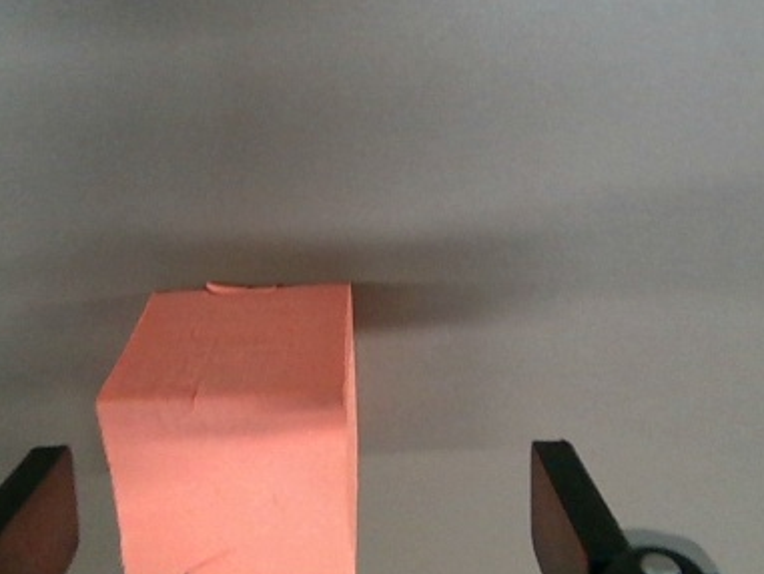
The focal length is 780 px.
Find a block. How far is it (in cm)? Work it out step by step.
Location: (227, 394)
Endpoints: (104, 439), (356, 430)
Span in pixels = sqrt((356 - 104)^2 + (439 - 430)^2) = 252 px
True span ≈ 6.3 cm
Distance from the camera = focal length * true span / span in pixels = 780 * 6.3 / 252 = 19.5 cm
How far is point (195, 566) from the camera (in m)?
0.203
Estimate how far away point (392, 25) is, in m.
0.221
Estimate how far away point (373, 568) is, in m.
0.282
